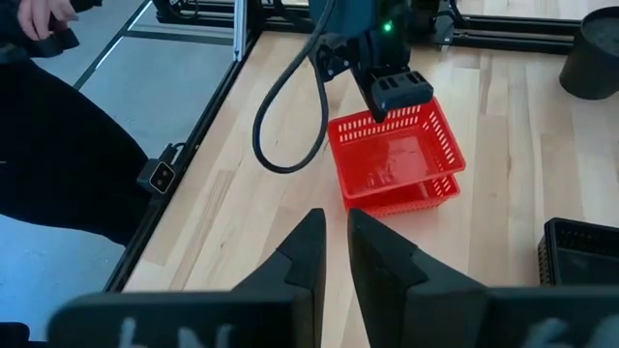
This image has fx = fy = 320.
The distance from the gripper fingertips to the black basket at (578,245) is what? Answer in a sentence.
The distance separating the black basket from the fingertips is 42.5 centimetres.
